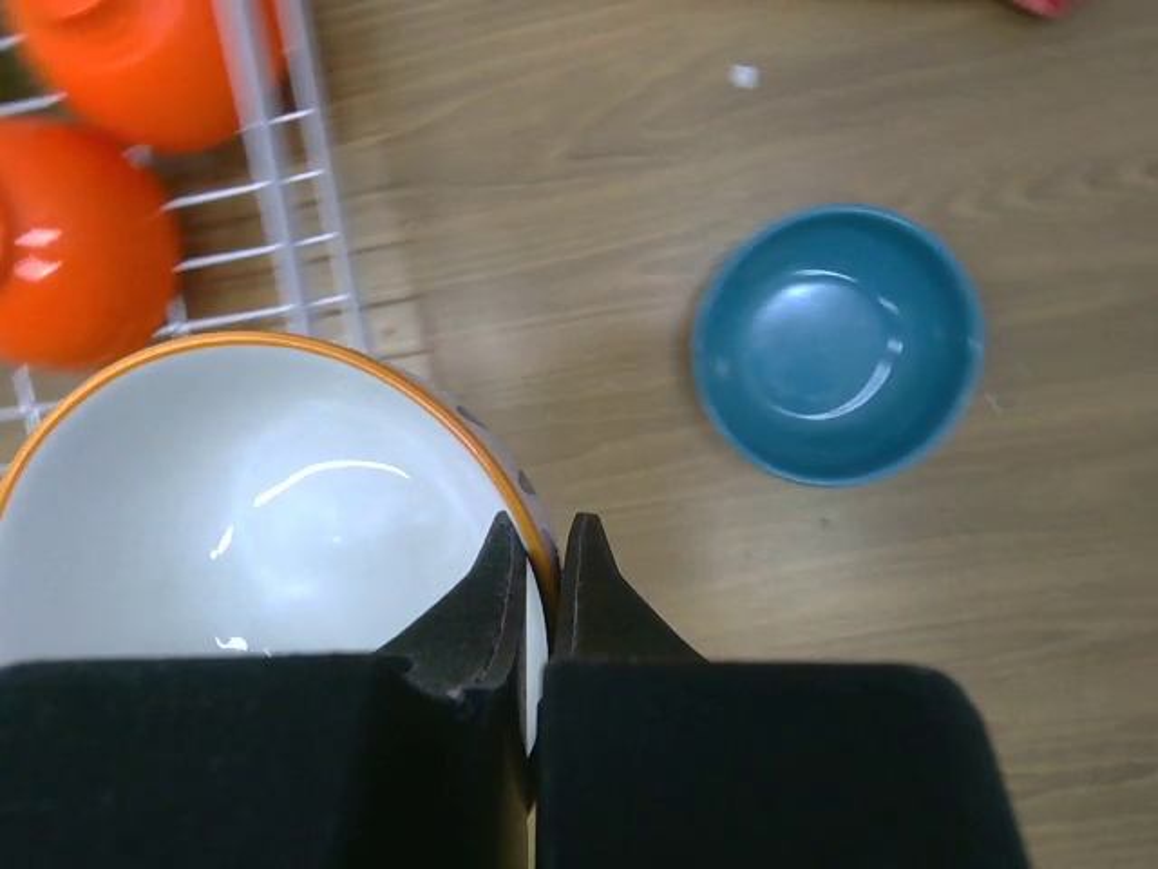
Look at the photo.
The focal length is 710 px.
[request] Is more or less of the white bowl at <239, 493> found on the photo's right half than on its left half?
[reply] less
[request] Would turning the camera left reduce the error in centring the white bowl at <239, 493>?
[reply] yes
